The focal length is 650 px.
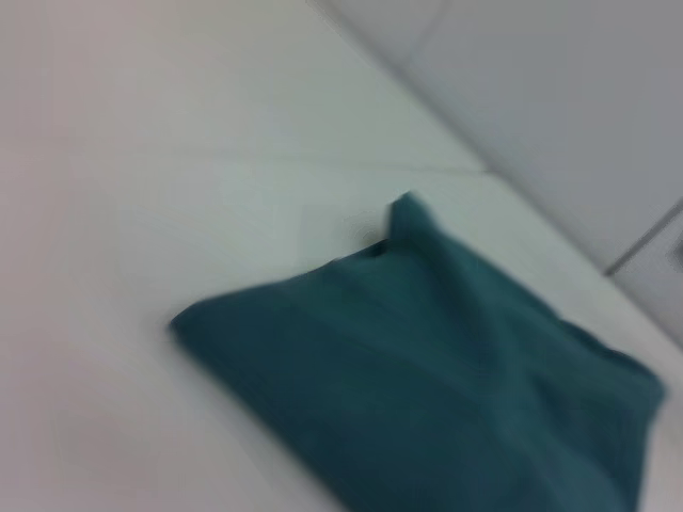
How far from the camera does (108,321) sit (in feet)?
0.940

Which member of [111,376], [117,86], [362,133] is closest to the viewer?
[111,376]

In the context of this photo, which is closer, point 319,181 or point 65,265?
point 65,265

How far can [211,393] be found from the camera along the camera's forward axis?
11.40 inches

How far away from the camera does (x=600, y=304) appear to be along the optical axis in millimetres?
678

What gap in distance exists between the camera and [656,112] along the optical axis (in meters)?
0.724

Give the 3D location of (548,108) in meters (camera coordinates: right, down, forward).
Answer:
(0.260, -0.185, 0.797)

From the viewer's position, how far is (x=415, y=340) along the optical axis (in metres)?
0.392

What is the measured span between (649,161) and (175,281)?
604 millimetres

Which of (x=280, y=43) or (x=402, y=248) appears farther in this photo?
(x=280, y=43)

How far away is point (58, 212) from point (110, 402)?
11.1cm

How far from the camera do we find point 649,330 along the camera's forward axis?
70.9 cm

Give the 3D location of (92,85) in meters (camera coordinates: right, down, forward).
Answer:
(-0.158, -0.114, 0.428)

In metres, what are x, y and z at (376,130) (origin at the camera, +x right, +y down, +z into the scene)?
(0.044, -0.136, 0.686)

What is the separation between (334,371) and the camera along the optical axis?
340mm

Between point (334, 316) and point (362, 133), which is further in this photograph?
point (362, 133)

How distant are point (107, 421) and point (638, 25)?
71.3cm

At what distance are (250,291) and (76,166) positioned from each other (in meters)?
0.116

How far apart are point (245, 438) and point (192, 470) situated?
0.105 feet

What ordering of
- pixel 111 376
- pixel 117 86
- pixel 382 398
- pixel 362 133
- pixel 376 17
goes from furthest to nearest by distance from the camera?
pixel 376 17, pixel 362 133, pixel 117 86, pixel 382 398, pixel 111 376

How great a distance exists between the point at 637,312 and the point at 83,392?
644 millimetres

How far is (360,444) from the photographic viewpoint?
0.313 m

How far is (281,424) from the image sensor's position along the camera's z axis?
0.975 ft
